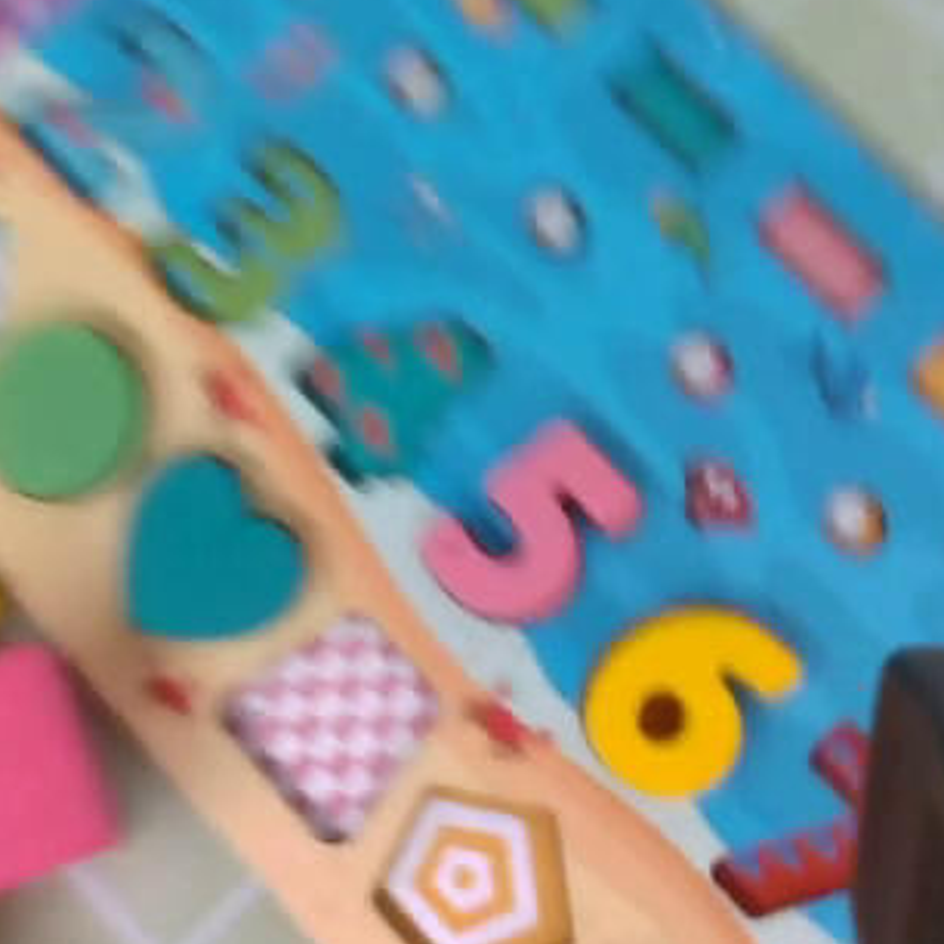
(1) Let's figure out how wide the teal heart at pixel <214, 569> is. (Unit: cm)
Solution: It measures about 3.3 cm.
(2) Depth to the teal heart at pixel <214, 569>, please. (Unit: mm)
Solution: Around 364 mm.
